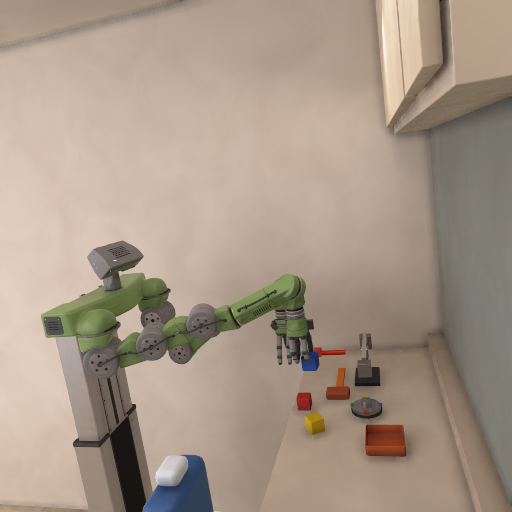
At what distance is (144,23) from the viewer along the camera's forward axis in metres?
2.12

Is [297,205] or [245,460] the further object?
[245,460]

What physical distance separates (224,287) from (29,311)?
1.18 metres

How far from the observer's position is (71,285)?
2.52m

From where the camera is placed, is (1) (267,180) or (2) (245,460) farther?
(2) (245,460)

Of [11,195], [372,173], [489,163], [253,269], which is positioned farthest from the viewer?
[11,195]

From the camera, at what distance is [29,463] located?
287.3 centimetres

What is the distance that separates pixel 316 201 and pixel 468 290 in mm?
891

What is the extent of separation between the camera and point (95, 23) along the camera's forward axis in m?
2.17

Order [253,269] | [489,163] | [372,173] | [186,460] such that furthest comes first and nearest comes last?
[253,269] > [372,173] > [186,460] > [489,163]

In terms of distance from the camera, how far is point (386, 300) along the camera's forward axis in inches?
83.58

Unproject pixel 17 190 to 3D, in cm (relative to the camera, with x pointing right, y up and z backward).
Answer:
(-127.2, 34.9, -246.9)

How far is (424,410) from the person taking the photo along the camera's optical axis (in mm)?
1627

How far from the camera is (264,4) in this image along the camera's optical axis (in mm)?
1976

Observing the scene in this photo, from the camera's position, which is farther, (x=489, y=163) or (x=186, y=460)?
(x=186, y=460)

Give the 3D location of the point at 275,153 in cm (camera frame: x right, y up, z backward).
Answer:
(8.8, 46.5, -210.0)

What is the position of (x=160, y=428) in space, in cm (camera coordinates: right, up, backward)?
(-53.2, -96.1, -257.9)

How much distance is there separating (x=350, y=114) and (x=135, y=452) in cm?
167.7

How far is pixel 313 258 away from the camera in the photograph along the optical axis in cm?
216.3

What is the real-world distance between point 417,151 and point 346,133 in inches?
12.12

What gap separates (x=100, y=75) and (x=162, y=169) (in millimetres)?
533

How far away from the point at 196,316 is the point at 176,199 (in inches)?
37.67

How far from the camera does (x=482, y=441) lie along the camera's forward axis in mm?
1308
